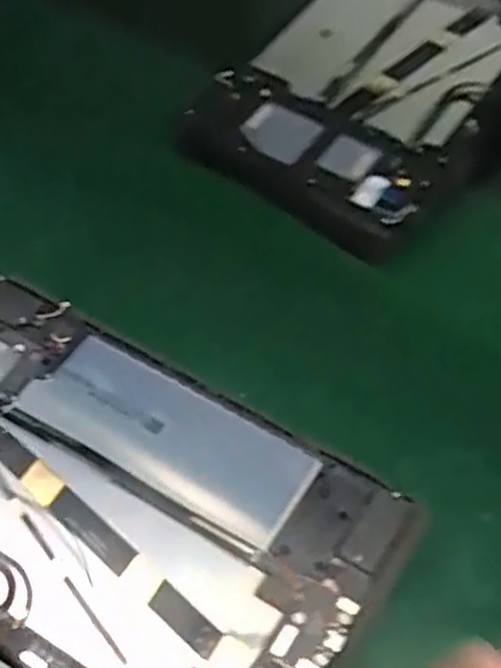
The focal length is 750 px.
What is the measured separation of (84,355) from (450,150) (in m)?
0.247

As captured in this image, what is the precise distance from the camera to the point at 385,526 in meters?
0.319

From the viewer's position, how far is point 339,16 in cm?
54.3

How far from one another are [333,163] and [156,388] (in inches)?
7.22

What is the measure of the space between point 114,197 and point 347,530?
0.291 m

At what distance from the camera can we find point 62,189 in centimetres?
49.8

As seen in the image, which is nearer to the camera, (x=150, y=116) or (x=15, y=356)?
(x=15, y=356)

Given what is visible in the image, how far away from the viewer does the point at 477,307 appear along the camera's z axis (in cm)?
43.5

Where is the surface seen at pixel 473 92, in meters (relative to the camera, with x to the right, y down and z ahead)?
(0.128, -0.136, 0.499)

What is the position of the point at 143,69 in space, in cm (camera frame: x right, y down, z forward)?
(-7.2, -16.6, 52.6)

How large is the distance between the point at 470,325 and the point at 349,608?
190mm

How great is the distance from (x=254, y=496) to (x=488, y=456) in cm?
12.8

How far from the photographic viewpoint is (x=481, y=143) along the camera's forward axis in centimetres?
49.4

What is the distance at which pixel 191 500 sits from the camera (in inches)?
12.67

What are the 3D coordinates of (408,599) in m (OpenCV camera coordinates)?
(0.068, 0.114, 0.314)

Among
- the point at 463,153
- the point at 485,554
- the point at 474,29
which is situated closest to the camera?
the point at 485,554

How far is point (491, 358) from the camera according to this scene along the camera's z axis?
0.416 m

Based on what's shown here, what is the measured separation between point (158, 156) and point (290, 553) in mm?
300

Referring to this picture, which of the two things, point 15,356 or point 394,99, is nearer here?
point 15,356

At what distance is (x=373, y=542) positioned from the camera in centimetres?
31.4

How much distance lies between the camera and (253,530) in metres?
0.313

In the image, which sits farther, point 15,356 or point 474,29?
point 474,29

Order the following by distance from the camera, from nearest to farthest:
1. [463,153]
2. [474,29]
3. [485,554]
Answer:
[485,554], [463,153], [474,29]
